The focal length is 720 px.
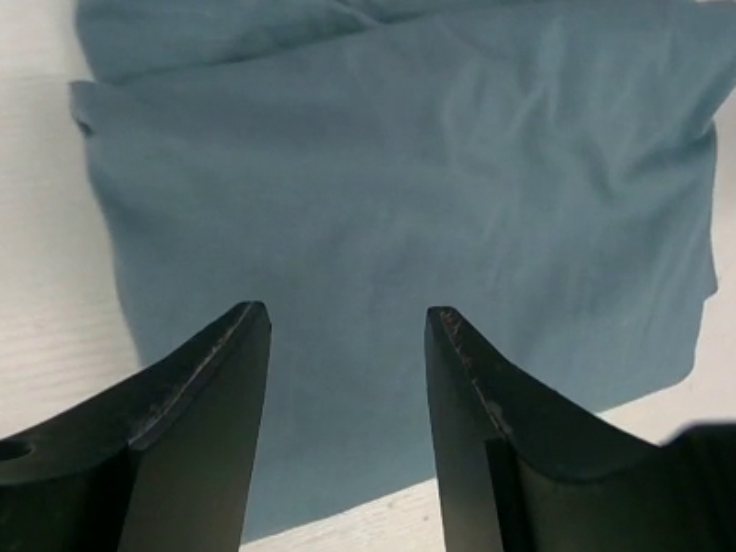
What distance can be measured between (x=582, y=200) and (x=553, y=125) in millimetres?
44

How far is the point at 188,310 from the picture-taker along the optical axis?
0.909 ft

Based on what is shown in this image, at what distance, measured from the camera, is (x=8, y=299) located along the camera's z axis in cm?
25.6

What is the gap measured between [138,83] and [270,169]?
0.06 meters

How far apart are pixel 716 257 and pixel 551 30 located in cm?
19.1

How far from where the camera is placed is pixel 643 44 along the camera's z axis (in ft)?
1.03

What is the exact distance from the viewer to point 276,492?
31.5 centimetres

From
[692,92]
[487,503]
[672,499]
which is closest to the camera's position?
[672,499]

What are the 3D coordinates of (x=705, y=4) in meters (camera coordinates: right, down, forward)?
(0.157, -0.126, 0.323)

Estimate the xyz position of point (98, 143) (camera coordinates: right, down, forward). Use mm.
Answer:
(-92, -45, 243)

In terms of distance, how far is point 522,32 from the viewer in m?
0.29

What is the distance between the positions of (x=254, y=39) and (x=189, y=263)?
8.6 centimetres

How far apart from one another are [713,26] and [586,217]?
0.10m

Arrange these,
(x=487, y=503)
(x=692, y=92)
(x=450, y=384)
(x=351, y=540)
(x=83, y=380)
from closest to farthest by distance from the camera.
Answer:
(x=487, y=503)
(x=450, y=384)
(x=83, y=380)
(x=692, y=92)
(x=351, y=540)

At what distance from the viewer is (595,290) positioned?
14.36 inches

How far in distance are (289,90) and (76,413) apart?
194mm

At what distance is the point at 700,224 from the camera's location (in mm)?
375

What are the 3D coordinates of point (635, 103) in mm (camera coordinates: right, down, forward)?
(125, -80, 328)

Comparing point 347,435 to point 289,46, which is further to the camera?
point 347,435

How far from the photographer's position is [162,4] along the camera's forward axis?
0.24m

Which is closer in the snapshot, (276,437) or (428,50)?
(428,50)

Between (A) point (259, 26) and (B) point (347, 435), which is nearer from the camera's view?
(A) point (259, 26)

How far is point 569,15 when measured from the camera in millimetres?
297
